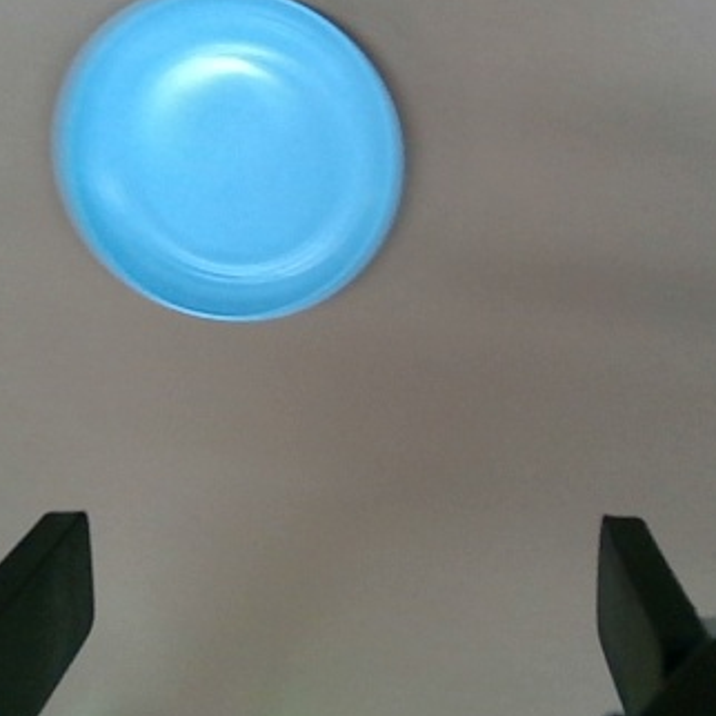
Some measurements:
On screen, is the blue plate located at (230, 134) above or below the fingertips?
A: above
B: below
A
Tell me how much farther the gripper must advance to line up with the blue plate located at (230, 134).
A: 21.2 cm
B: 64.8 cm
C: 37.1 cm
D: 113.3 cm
C
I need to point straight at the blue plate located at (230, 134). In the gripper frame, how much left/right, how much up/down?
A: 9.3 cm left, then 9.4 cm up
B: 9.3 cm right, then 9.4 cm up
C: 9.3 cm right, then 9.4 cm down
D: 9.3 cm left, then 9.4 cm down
A
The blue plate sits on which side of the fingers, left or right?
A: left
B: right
A
